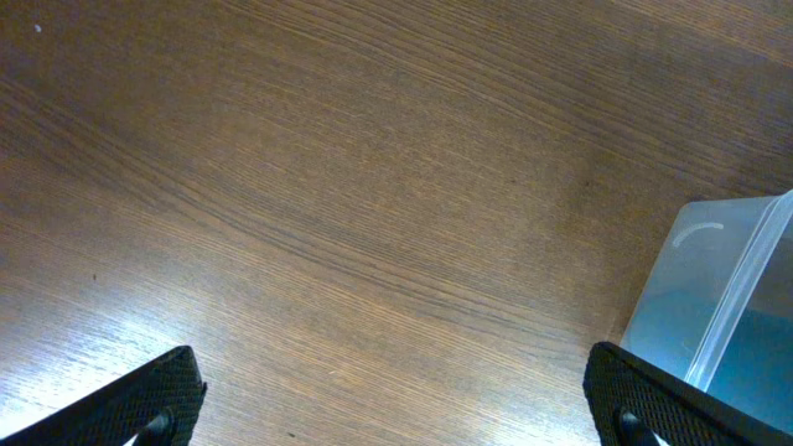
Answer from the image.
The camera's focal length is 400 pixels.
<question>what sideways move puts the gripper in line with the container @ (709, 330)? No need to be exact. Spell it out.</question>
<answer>right: one hundred sixty-five millimetres</answer>
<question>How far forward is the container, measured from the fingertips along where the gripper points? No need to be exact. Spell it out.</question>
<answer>ninety-three millimetres</answer>
